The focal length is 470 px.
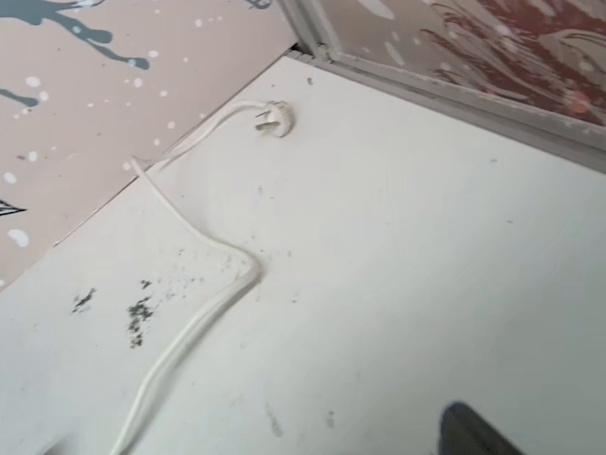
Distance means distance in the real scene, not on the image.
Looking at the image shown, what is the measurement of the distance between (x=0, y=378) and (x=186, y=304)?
0.21m

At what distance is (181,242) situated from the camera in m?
0.43

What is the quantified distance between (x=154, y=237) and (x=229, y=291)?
0.14m

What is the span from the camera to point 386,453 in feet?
0.81

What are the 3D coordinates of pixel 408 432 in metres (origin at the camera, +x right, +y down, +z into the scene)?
(0.045, 0.087, 0.249)

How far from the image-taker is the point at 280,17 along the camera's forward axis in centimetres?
59.8

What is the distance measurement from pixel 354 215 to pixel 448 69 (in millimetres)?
192

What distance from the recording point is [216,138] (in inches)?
20.65

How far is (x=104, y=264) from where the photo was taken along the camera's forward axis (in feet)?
1.52

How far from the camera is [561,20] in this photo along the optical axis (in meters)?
0.32

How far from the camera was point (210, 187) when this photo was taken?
1.520ft

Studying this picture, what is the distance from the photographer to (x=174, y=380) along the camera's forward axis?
1.073ft

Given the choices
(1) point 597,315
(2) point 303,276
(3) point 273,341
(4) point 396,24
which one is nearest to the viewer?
(1) point 597,315

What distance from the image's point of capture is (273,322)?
322 mm

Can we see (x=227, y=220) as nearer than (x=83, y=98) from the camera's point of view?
Yes

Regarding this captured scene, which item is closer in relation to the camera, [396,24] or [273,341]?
[273,341]

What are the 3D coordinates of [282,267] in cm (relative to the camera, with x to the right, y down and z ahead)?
(-1.8, 2.6, 35.0)

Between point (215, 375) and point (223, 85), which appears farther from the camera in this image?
point (223, 85)

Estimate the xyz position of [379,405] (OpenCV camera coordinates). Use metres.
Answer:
(0.034, 0.081, 0.262)

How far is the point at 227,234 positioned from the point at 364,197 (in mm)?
119

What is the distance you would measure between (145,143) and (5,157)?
6.89 inches

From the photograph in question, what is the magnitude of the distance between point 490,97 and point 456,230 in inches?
7.12

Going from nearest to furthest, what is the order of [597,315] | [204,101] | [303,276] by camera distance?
[597,315]
[303,276]
[204,101]
